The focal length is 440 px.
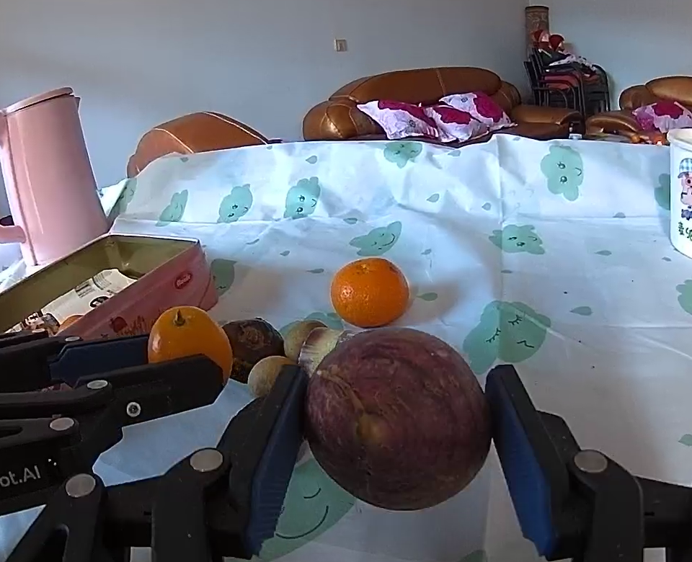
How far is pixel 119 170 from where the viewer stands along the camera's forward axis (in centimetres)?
226.5

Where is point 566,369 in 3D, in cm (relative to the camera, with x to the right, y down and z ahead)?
(11.1, 4.6, 20.3)

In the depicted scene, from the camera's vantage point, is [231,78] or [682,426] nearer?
[682,426]

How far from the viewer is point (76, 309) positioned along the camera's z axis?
1.137 ft

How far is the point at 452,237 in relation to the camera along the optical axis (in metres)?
0.35

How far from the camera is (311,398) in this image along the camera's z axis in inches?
4.23

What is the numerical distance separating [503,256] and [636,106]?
3.87 m

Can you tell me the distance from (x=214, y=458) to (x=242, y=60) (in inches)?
112.51

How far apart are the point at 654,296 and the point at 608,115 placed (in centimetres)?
354.0

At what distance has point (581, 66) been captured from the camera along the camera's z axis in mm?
3323

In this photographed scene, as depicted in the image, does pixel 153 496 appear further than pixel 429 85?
No

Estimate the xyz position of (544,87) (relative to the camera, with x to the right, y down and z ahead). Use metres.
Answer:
(1.864, -1.850, 3.627)

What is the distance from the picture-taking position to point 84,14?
1.82m

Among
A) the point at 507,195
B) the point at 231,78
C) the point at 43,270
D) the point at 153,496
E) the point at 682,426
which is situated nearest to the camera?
the point at 153,496

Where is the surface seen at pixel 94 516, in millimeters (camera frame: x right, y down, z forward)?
(-45, 41, 61)

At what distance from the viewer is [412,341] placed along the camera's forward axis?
0.351ft

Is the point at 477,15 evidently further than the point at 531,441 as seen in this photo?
Yes

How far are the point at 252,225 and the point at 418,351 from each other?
0.40 m

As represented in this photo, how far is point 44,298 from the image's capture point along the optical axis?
1.088 ft

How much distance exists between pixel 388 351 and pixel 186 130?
160.1cm

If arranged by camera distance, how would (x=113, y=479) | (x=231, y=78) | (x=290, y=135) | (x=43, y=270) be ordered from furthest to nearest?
1. (x=290, y=135)
2. (x=231, y=78)
3. (x=43, y=270)
4. (x=113, y=479)

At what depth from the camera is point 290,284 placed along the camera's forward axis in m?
0.34

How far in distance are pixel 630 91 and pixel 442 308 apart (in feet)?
13.55
